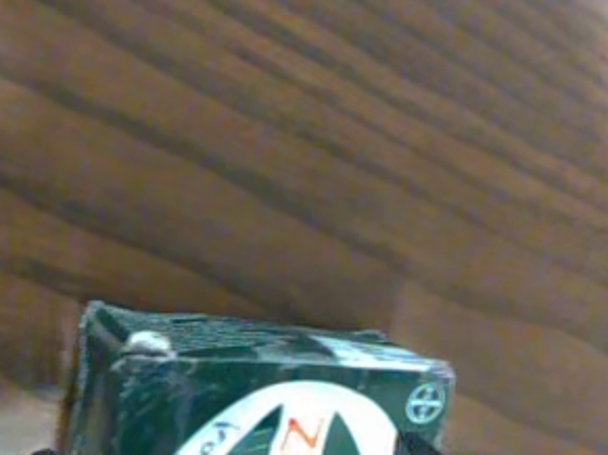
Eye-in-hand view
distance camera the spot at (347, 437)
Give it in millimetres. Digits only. 102
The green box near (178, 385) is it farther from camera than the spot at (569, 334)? nope
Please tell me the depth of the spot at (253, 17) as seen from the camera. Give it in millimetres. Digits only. 121
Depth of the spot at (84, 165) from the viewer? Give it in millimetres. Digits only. 107
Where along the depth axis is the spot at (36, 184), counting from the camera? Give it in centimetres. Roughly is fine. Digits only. 10
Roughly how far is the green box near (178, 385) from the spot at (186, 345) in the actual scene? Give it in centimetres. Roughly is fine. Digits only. 1
